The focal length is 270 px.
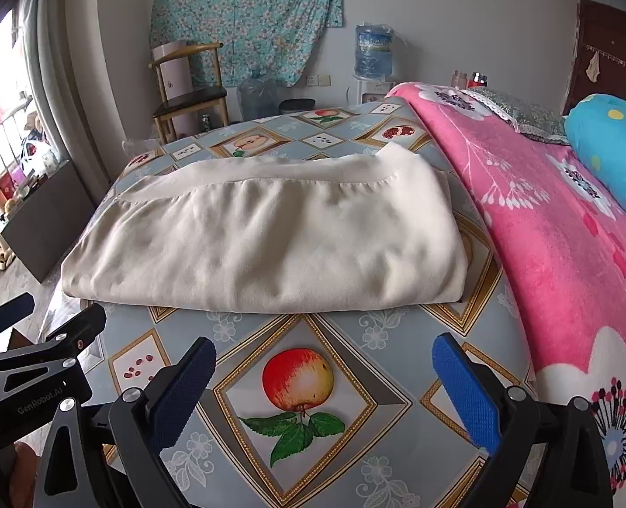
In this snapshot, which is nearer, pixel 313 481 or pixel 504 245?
pixel 313 481

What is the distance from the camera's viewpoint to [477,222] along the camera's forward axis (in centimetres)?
28.1

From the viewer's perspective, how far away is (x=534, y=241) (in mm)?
248

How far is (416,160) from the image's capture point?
30.9 cm

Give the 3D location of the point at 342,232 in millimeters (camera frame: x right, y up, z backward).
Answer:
(30, 22, -274)

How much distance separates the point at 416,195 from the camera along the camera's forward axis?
11.41 inches

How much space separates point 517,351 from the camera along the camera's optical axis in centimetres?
17.8

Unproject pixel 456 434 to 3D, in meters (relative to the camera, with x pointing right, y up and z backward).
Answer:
(0.108, -0.137, -0.149)

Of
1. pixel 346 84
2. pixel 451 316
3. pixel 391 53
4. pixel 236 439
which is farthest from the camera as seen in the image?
pixel 346 84

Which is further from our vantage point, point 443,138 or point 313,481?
point 443,138

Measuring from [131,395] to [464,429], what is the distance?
216 mm

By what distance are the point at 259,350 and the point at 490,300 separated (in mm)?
218

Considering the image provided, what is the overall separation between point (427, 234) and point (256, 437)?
9.23 inches

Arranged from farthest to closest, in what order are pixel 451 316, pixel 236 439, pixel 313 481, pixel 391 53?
1. pixel 391 53
2. pixel 451 316
3. pixel 236 439
4. pixel 313 481

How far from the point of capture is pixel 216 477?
0.14 m

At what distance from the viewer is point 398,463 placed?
0.14 metres

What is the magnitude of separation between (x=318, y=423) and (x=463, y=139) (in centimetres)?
51.4

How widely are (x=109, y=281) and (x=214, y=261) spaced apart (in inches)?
5.38

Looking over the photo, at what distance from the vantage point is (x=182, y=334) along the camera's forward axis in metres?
0.22

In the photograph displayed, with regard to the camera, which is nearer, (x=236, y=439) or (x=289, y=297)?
(x=236, y=439)

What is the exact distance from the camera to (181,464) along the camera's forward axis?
141 mm

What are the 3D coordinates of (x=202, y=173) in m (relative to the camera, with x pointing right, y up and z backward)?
(-0.161, 0.117, -0.354)

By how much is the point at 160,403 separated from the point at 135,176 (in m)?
0.55
